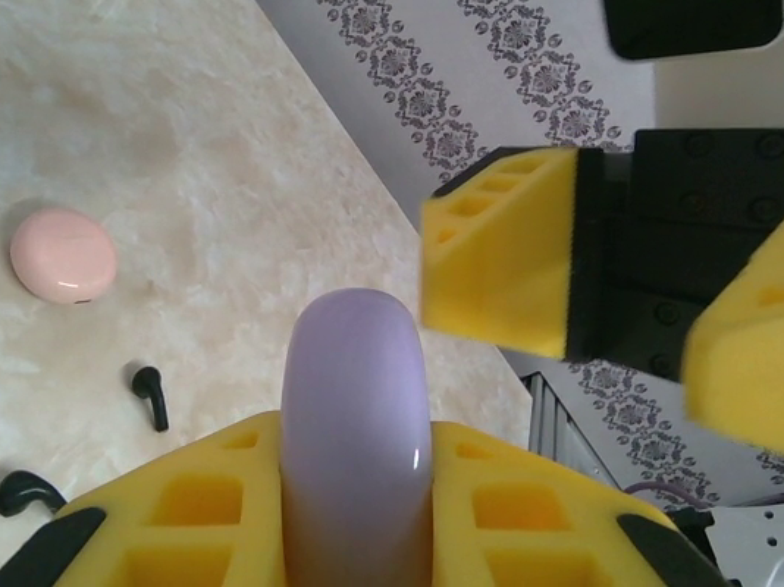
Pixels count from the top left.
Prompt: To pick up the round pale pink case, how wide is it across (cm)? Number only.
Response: 4.7

